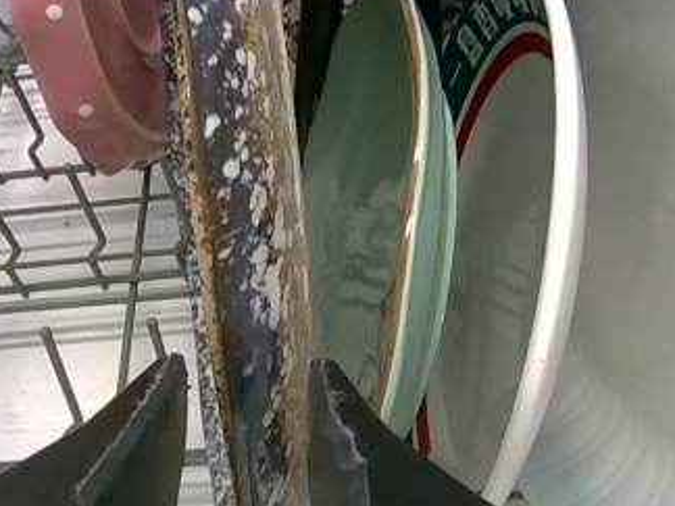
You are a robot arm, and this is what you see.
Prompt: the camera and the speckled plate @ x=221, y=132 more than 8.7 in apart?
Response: No

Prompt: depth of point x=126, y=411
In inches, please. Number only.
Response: 4.3

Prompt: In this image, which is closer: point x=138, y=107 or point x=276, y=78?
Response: point x=276, y=78

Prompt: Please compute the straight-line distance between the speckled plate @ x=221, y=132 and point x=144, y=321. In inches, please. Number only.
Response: 12.0

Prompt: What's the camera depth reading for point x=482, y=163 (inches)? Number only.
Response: 12.4

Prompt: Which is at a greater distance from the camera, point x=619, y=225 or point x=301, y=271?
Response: point x=619, y=225

